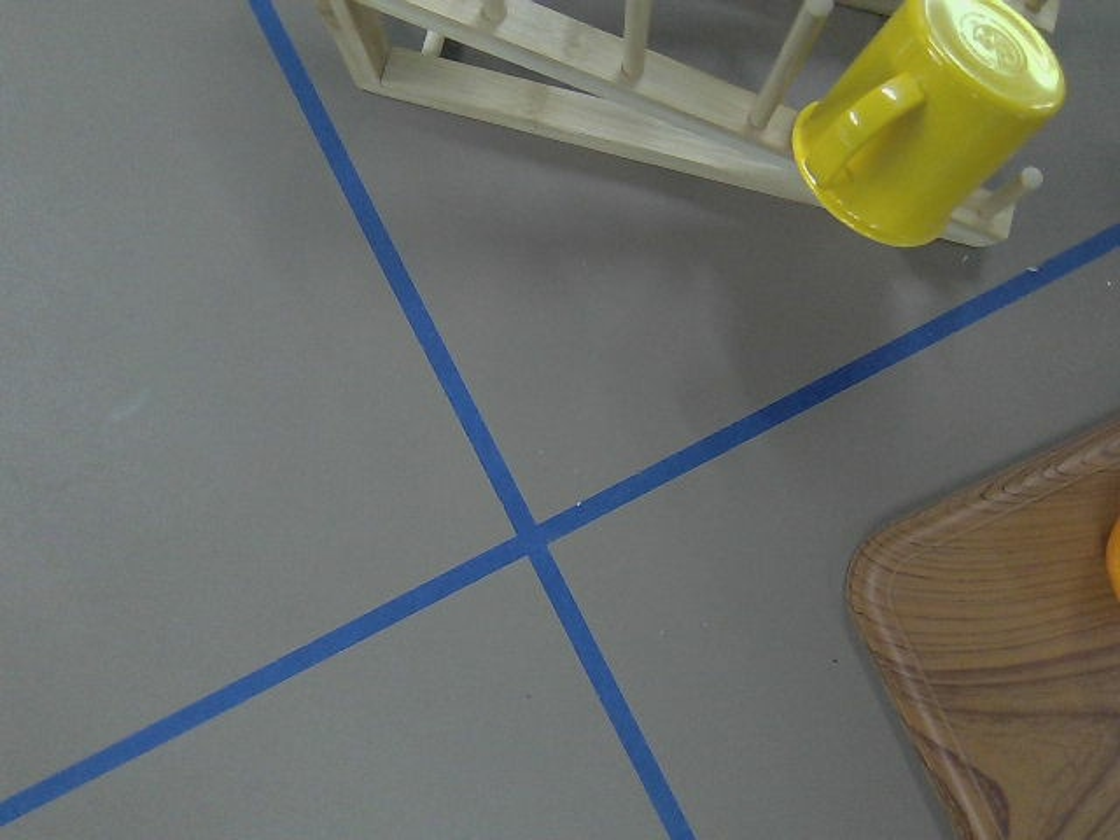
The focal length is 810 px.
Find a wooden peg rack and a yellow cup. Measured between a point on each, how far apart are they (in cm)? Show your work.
Wooden peg rack: at (578, 114), depth ≈ 37.5 cm
Yellow cup: at (928, 114), depth ≈ 27.8 cm
Offset in the image plane ≈ 12.3 cm
Depth offset = 37.5 - 27.8 = 9.7 cm
Distance = √(offset in the image plane² + depth offset²) = √(12.3² + 9.7²) = 15.7 cm
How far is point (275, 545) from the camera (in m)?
0.377
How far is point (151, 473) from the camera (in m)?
0.382
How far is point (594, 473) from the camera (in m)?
0.377
